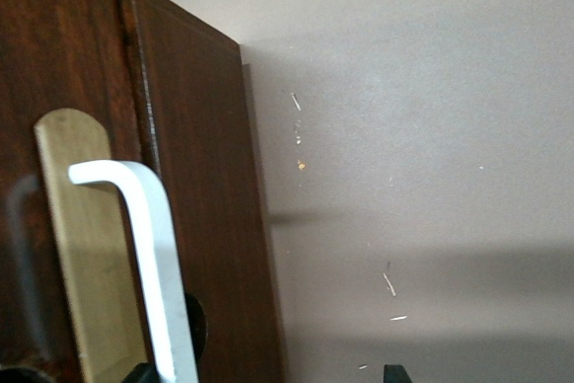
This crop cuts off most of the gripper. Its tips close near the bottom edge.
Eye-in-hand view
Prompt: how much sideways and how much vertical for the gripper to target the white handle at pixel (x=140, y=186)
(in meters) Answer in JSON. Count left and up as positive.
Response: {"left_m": 0.043, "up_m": 0.080}

